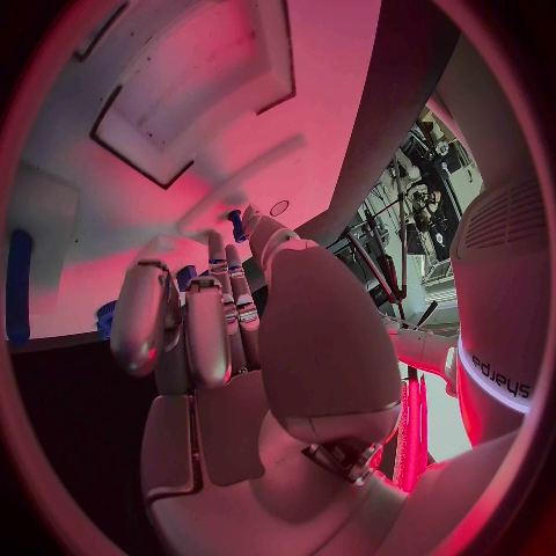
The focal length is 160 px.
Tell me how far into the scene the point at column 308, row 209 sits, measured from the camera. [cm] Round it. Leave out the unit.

20

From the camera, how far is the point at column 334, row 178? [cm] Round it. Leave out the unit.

17

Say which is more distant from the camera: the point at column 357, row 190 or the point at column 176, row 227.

point at column 357, row 190

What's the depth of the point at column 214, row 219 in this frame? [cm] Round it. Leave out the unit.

12

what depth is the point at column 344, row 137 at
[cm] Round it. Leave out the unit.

11

